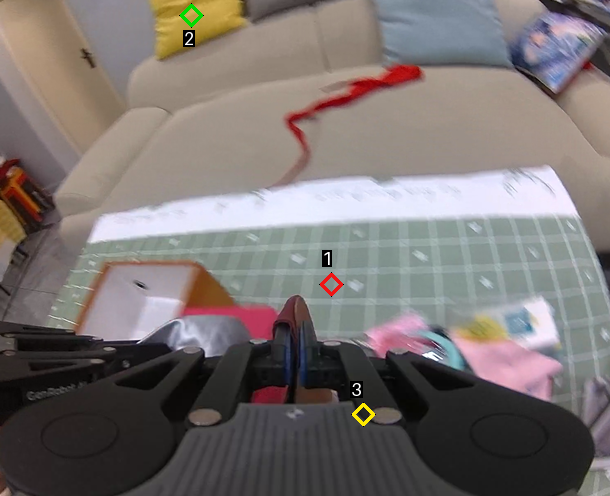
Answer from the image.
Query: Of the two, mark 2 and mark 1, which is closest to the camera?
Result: mark 1
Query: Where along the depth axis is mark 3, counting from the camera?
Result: 61 mm
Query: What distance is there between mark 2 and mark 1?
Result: 1173 mm
